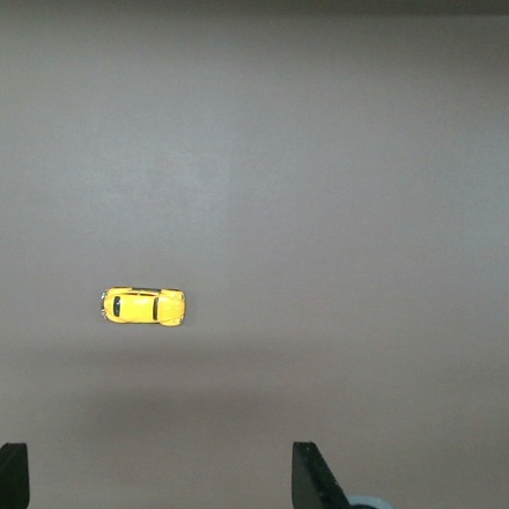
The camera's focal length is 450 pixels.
The yellow beetle car located at x=125, y=305 right of the gripper? Answer in JSON.
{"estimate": false}
How far does the hand need to go straight ahead to be even with the yellow beetle car located at x=125, y=305 in inches? Answer in JSON.
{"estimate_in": 16.2}
